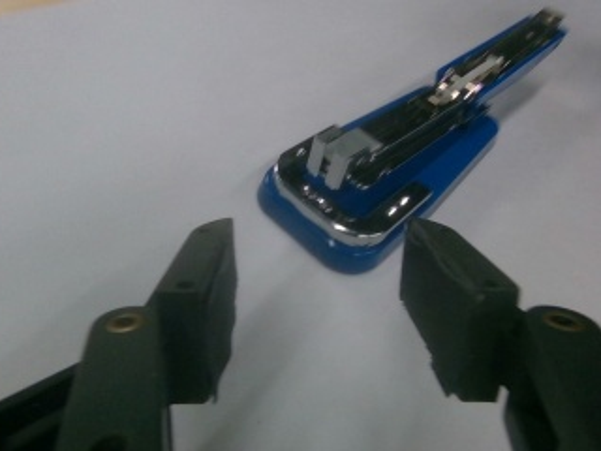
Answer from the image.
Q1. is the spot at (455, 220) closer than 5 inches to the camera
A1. nope

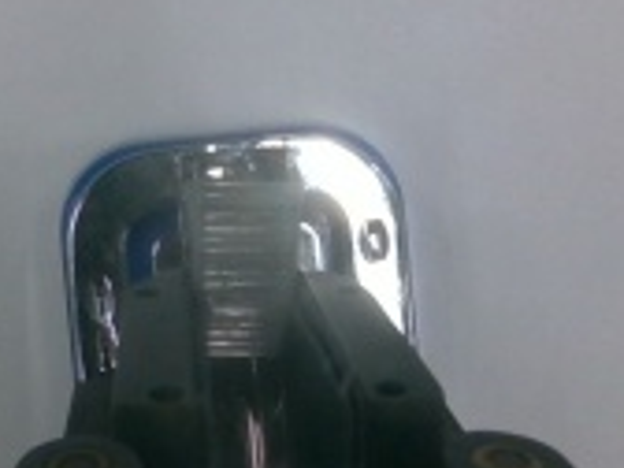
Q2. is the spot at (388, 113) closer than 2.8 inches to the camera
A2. nope

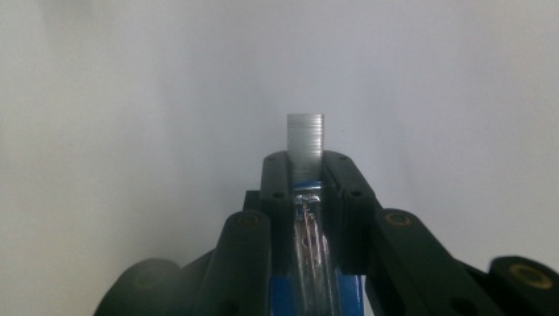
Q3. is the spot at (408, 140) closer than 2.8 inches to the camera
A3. nope

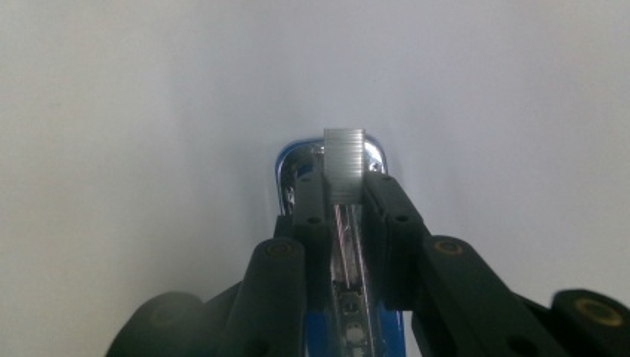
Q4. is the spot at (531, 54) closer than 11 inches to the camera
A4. yep

